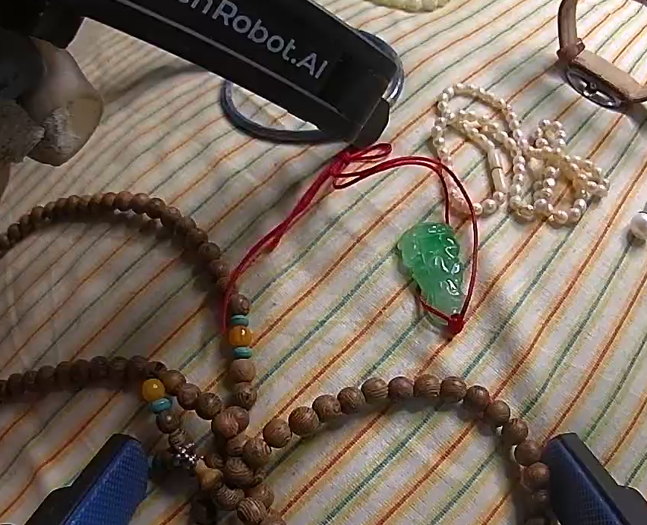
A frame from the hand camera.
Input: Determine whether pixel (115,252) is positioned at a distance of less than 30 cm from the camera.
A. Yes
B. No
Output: A
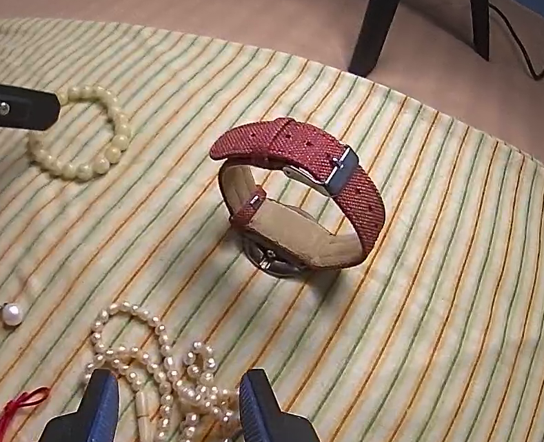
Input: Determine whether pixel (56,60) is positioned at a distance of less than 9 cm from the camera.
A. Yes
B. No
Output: B
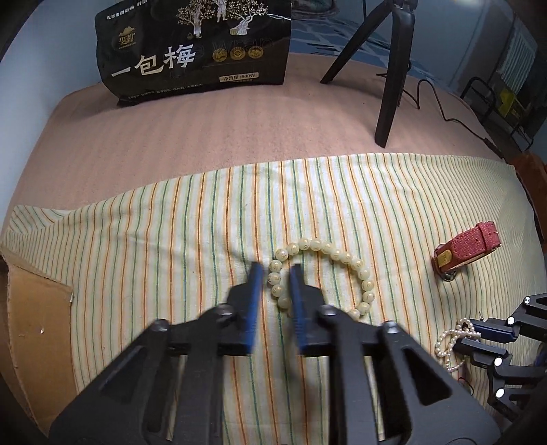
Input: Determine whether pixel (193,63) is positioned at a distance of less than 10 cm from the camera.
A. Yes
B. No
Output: B
